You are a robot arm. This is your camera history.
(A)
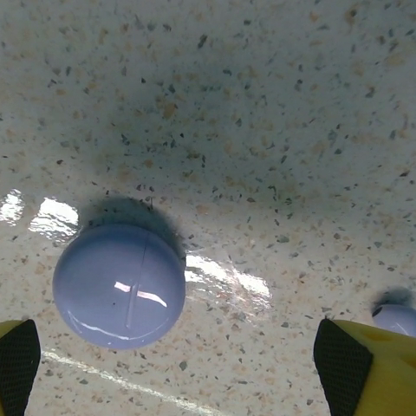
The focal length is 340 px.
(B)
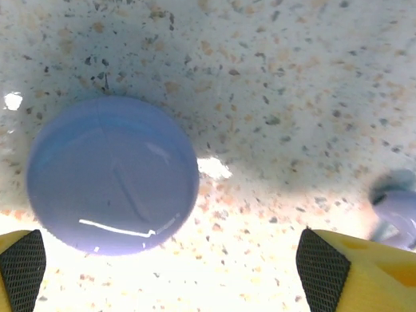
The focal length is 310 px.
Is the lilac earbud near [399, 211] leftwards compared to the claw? no
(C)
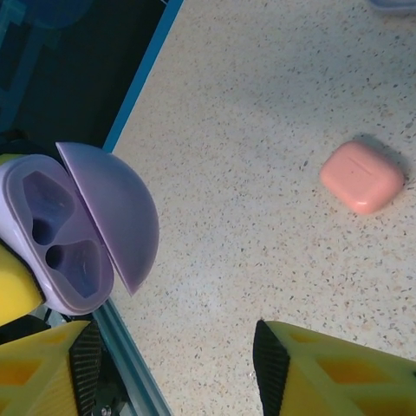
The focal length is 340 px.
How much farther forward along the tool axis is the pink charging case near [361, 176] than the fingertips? 173 mm
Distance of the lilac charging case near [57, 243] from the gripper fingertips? 41 mm
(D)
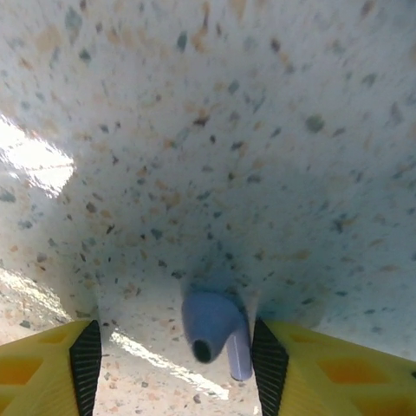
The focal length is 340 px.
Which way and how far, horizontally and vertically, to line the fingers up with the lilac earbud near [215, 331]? right by 9 mm; up by 11 mm
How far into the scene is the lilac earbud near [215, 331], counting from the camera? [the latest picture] 80 mm
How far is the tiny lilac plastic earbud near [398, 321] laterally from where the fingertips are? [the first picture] right by 86 mm
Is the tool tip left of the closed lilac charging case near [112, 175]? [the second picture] no
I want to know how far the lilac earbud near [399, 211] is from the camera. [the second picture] 104 mm
